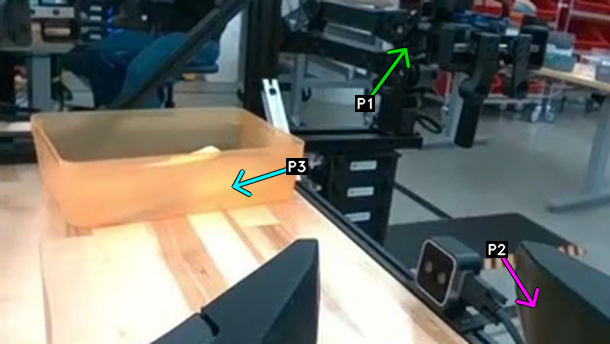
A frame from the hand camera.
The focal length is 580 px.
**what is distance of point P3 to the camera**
Around 0.629 m.

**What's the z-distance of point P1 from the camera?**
Around 0.884 m.

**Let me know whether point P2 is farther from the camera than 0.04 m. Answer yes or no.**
Yes.

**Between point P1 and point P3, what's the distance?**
Around 0.398 m.

